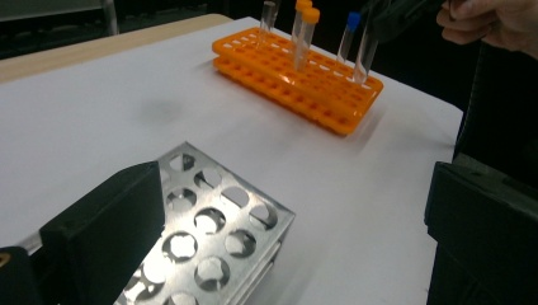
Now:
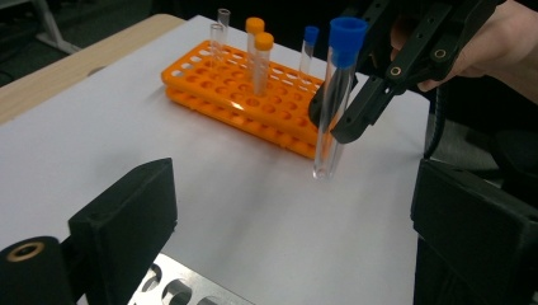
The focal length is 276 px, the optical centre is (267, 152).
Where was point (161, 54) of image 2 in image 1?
[212, 38]
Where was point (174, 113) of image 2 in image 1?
[217, 81]
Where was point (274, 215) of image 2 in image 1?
[299, 172]
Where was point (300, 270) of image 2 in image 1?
[318, 220]
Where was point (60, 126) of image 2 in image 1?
[118, 74]
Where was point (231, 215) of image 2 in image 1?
[258, 164]
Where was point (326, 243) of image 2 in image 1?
[347, 204]
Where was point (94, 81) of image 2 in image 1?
[152, 48]
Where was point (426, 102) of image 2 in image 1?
[460, 112]
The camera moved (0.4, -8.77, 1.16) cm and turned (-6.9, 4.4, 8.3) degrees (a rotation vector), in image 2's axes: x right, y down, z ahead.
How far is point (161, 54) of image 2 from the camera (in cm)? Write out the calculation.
Same point in image 1: (212, 38)
Lens distortion: small
Without the rotation = (212, 38) rotated by (6.9, -4.4, -8.3) degrees = (166, 6)
Shift in y = 6 - 54 = -48 px
Pixels from centre = 6 - 152 = -146 px
Depth = (focal length * move down - pixels from centre * move ahead) / shift = (276 * (-8.77) - (-146) * 1.16) / (-48) = (-2420.52 - (-169.36)) / (-48) = -2251.16 / (-48) = 46.9 cm
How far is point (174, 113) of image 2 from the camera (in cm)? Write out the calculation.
Same point in image 1: (217, 81)
Lens distortion: small
Without the rotation = (217, 81) rotated by (6.9, -4.4, -8.3) degrees = (180, 53)
Shift in y = 53 - 113 = -60 px
Pixels from centre = 53 - 152 = -99 px
Depth = (focal length * move down - pixels from centre * move ahead) / shift = (276 * (-8.77) - (-99) * 1.16) / (-60) = (-2420.52 - (-114.84)) / (-60) = -2305.68 / (-60) = 38.4 cm
